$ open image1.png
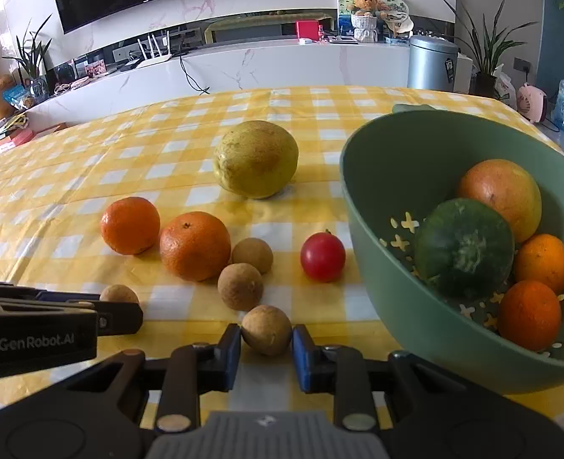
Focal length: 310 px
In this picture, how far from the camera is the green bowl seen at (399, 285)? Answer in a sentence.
In camera coordinates, the green bowl seen at (399, 285) has a depth of 0.3 ft.
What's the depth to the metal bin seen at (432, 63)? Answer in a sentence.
The picture puts the metal bin seen at (432, 63) at a depth of 3.9 ft.
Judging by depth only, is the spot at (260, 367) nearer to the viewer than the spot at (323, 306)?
yes
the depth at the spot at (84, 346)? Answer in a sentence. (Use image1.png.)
The depth at the spot at (84, 346) is 0.3 ft.
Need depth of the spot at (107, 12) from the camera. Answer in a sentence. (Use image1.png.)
The z-distance from the camera to the spot at (107, 12) is 4.3 ft.
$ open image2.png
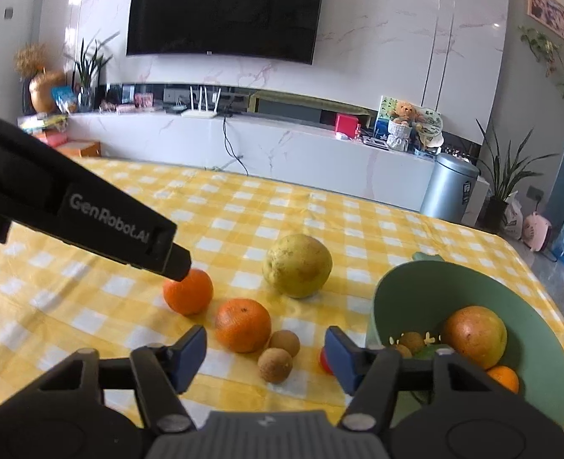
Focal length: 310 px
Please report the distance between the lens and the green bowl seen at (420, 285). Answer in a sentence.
The estimated depth of the green bowl seen at (420, 285) from the camera is 0.9 ft.
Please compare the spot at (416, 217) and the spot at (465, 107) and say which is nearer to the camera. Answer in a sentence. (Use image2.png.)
Out of the spot at (416, 217) and the spot at (465, 107), closest to the camera is the spot at (416, 217).
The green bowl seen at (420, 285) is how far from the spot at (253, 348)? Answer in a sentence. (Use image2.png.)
The spot at (253, 348) and the green bowl seen at (420, 285) are 0.5 ft apart.
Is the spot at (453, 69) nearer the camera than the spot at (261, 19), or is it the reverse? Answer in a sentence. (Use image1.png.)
The spot at (453, 69) and the spot at (261, 19) differ in depth, and the closer of them is the spot at (453, 69).
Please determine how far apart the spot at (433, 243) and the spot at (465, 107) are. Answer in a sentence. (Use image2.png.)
In the real scene, the spot at (433, 243) and the spot at (465, 107) are separated by 5.5 ft, point to point.
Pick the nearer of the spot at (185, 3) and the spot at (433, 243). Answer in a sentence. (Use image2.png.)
In the comparison between the spot at (185, 3) and the spot at (433, 243), the closer to the camera is the spot at (433, 243).
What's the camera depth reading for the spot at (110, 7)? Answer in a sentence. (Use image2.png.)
The spot at (110, 7) has a depth from the camera of 5.1 ft.
